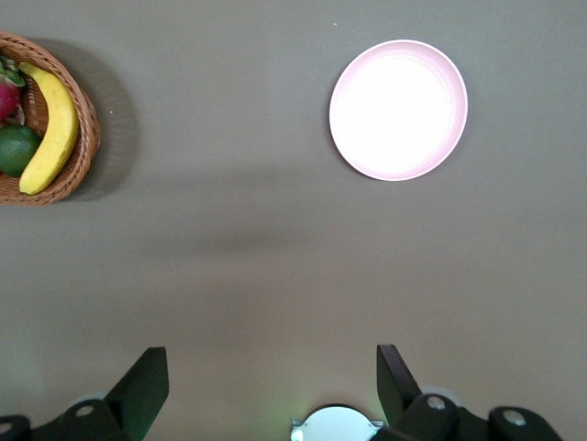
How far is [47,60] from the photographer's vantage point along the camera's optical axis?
0.487 m

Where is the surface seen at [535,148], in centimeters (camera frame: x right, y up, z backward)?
(36.2, 11.1, -53.2)

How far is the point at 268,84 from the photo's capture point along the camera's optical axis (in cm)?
53.7

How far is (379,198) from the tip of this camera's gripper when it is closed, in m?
0.443

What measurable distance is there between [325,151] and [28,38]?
1.605 feet

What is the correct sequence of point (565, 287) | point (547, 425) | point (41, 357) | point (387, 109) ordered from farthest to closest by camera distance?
point (41, 357)
point (565, 287)
point (387, 109)
point (547, 425)

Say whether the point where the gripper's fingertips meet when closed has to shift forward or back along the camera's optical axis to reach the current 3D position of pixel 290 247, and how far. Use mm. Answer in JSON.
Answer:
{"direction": "forward", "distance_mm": 441}

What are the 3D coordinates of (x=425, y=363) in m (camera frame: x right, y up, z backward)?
(0.237, -0.259, -0.646)

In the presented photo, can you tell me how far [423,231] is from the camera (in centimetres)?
58.0

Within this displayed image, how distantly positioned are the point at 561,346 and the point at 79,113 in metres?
0.867

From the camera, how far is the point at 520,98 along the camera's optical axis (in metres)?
0.515

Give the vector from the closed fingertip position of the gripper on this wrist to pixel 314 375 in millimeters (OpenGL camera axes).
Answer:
(46, -231, -508)

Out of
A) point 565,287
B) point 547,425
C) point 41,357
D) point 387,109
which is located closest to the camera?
point 547,425

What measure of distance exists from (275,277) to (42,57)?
0.468 meters

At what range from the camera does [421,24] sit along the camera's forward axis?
19.66 inches

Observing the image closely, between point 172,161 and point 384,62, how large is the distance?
0.361 meters

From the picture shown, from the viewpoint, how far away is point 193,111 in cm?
55.6

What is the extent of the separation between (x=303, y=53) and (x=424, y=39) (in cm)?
17.5

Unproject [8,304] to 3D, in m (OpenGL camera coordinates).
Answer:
(-0.556, -0.160, -0.681)

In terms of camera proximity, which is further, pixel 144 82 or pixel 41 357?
pixel 41 357

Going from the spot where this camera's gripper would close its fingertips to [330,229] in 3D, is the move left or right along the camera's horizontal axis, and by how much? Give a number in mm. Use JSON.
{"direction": "right", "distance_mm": 69}

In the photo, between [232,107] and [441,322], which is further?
[441,322]

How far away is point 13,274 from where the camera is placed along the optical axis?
0.662m

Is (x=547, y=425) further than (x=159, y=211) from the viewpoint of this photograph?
No

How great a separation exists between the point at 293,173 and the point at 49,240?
0.461 metres

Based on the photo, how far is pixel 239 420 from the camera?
0.714 m

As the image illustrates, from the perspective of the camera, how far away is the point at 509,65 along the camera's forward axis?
1.655 ft
